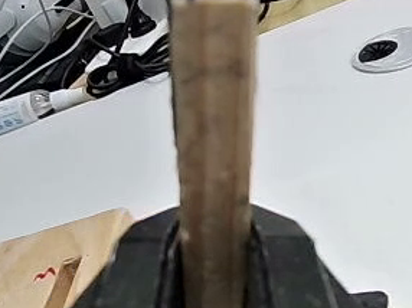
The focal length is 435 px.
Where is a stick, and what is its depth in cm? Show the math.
Position in the image: (213, 148)
Edge pixels: (179, 236), (248, 236)
Apparent size = 248 − 179 = 69 px
True size ≈ 1.2 cm
Distance from the camera = focal length × true size / apparent size = 435 × 1.2 / 69 = 7.6 cm
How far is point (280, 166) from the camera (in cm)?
26.1
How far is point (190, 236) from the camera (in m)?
0.077
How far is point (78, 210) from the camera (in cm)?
31.4
